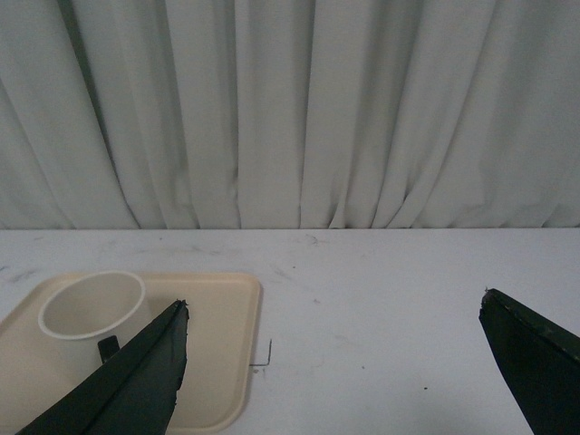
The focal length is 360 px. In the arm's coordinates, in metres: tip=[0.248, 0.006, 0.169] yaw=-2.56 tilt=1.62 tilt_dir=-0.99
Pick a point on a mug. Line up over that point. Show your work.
Mug: at (101, 307)
Spot straight below the gripper: below the picture
Offset right in the picture ≈ -0.226 m
Offset up in the picture ≈ 0.237 m
Picture right, in the arm's axes = (cos(yaw), sin(yaw)) = (cos(-2.56), sin(-2.56)) = (-0.836, -0.549)
Picture up, in the arm's axes = (-sin(yaw), cos(yaw)) = (0.549, -0.836)
Move = offset right × picture right + offset up × picture up = -0.226 × (-0.836, -0.549) + 0.237 × (0.549, -0.836) = (0.319, -0.074) m
New position = tip + move = (0.248, 0.006) + (0.319, -0.074) = (0.567, -0.068) m
Length of the move = √(0.319² + (-0.074)²) = 0.327 m
Lined up already (within 0.02 m)? 0.327 ≥ 0.02, so no
